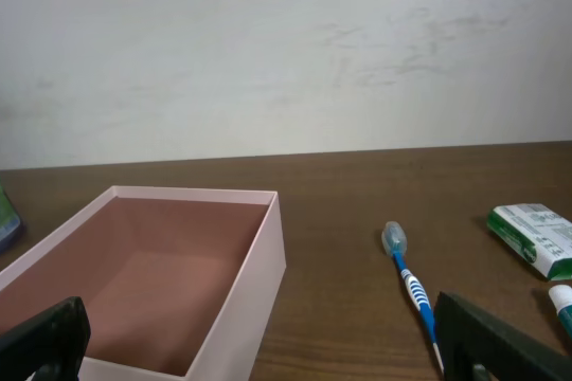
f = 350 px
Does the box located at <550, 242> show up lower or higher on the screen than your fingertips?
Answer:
In the picture, the box located at <550, 242> appears higher than the fingertips.
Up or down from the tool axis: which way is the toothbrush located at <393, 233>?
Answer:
It's down.
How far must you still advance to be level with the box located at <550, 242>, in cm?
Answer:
18.8 cm along the approach axis.
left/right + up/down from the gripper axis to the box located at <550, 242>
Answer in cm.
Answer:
The gripper should go 26.6 cm to the right and 10.0 cm down.
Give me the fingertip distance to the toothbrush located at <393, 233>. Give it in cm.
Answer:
30.2 cm.
